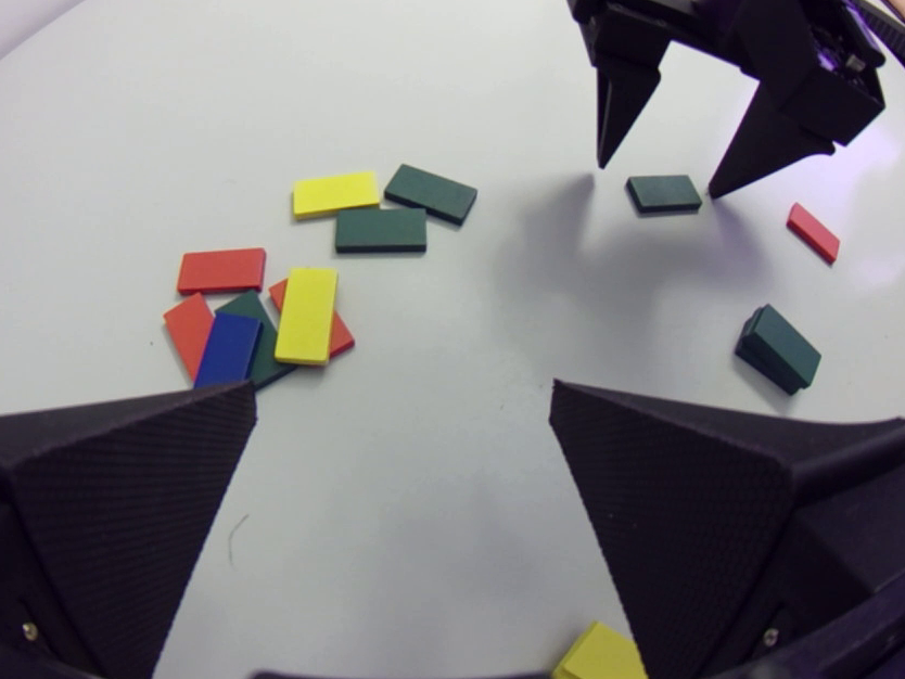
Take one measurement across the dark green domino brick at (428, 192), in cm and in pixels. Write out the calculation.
Actual span: about 4.1 cm
Edge pixels: (392, 179), (470, 208)
Span in pixels = sqrt((470 - 392)^2 + (208 - 179)^2) = 83 px
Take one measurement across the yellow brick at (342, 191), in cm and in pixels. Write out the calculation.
Actual span: about 4.2 cm
Edge pixels: (293, 200), (377, 186)
Span in pixels = sqrt((377 - 293)^2 + (200 - 186)^2) = 85 px
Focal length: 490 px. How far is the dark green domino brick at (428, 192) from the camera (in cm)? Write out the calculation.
Distance = focal length * actual span / span in pixels = 490 * 4.1 / 83 = 24.2 cm
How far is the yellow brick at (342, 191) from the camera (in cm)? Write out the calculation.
Distance = focal length * actual span / span in pixels = 490 * 4.2 / 85 = 24.2 cm
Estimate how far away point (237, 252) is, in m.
0.22
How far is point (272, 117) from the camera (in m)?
0.28
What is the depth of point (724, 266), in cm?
21.9
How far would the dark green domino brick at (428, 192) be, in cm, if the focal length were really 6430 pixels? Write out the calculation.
Distance = focal length * actual span / span in pixels = 6430 * 4.1 / 83 = 317.6 cm
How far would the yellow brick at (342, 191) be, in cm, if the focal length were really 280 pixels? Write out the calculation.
Distance = focal length * actual span / span in pixels = 280 * 4.2 / 85 = 13.8 cm
